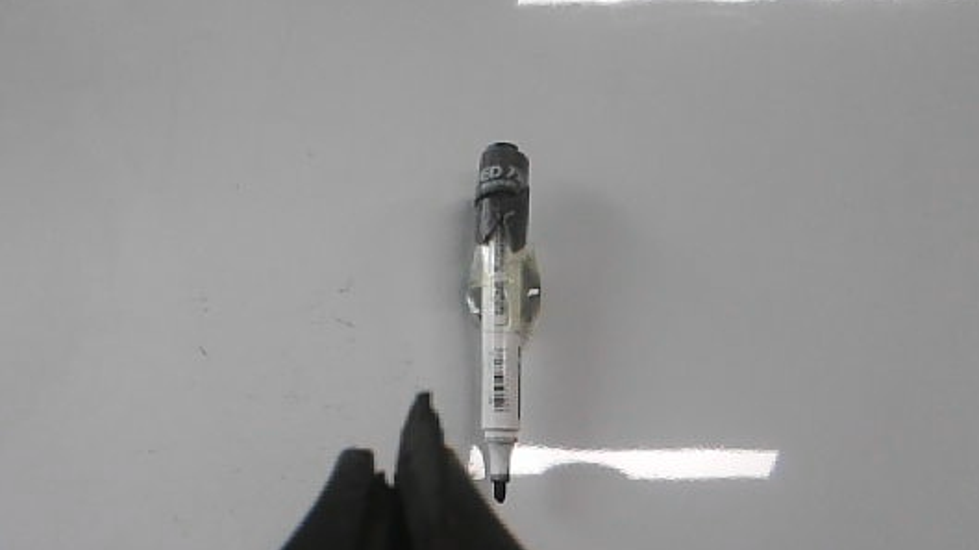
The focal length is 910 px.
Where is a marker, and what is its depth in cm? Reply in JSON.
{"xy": [504, 273], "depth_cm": 34.2}
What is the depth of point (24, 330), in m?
0.366
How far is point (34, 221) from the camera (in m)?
0.376
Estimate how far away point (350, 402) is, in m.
0.359
